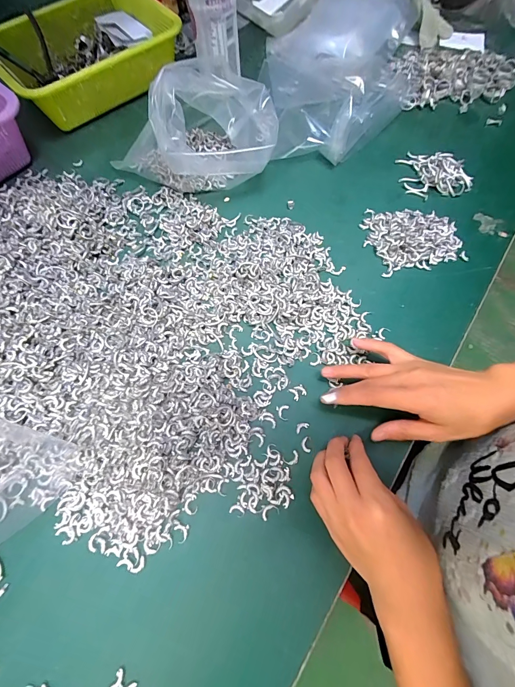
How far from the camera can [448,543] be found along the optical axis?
24.9 centimetres

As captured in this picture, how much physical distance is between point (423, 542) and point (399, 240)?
31.4 centimetres

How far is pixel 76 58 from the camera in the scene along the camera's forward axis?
53.6cm

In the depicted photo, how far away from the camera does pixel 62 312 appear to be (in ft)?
1.132

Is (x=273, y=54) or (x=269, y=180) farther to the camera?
(x=273, y=54)

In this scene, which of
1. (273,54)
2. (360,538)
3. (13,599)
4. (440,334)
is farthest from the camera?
(273,54)

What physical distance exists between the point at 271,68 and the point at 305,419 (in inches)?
23.34

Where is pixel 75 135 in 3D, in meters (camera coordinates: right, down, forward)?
(-0.284, -0.325, 0.491)

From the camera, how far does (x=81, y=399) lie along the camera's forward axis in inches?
12.37

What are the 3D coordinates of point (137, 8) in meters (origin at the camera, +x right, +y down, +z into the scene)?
(-0.197, -0.551, 0.517)

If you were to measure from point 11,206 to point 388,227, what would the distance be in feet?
1.570

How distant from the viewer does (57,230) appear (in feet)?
1.253

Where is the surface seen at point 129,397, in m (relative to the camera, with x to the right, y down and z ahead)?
(-0.127, 0.054, 0.311)

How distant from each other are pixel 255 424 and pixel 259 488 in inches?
2.27

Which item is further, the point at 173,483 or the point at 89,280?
the point at 89,280

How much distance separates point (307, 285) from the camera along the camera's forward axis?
364 millimetres

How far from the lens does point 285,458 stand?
300 millimetres

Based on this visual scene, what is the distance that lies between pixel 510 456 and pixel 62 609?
0.377 metres

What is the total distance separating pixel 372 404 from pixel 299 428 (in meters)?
0.076

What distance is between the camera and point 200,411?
30.5 centimetres

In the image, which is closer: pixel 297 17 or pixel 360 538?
pixel 360 538

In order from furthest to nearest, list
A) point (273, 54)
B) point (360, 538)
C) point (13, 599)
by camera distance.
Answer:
point (273, 54) → point (13, 599) → point (360, 538)

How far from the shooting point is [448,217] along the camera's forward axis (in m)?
0.399
